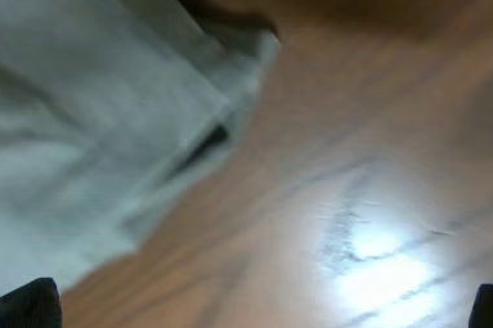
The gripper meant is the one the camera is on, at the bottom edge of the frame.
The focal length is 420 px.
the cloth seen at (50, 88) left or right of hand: left
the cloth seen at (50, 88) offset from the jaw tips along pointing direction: 14 cm
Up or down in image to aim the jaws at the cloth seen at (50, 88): up
